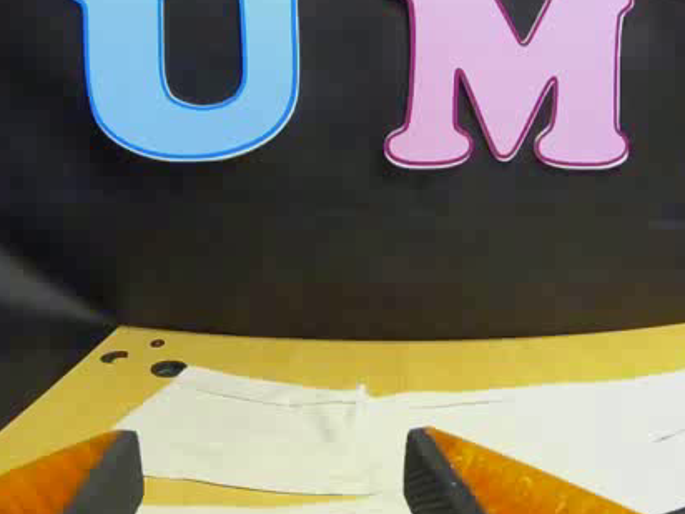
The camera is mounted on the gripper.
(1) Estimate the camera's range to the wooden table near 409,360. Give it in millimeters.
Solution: Around 771 mm
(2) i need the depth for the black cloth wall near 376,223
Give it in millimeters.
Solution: Around 709 mm
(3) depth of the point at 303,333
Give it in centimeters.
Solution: Around 81.7 cm
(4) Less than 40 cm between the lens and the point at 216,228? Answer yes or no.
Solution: No
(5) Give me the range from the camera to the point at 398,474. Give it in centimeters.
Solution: Around 50.6 cm
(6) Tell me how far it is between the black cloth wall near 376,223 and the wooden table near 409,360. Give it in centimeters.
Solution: Around 23.8 cm
